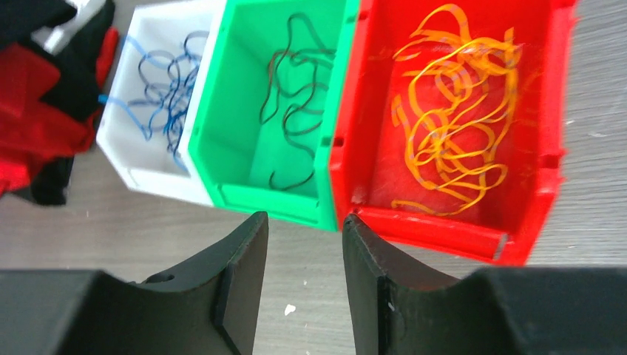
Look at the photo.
Operator: Which half of the picture (right or left) would you mask so that the part of the white bin located at (164, 22) stays visible?
Robot: right
Operator: Is there more horizontal room between the red bin located at (489, 233) and the right edge of the photo than between it and the left edge?
Robot: no
Operator: Suppose two copies of the white bin located at (164, 22) slid sideways at the same speed in opposite directions. Which way, left or right, is the one that exits the photo first going?
Robot: left
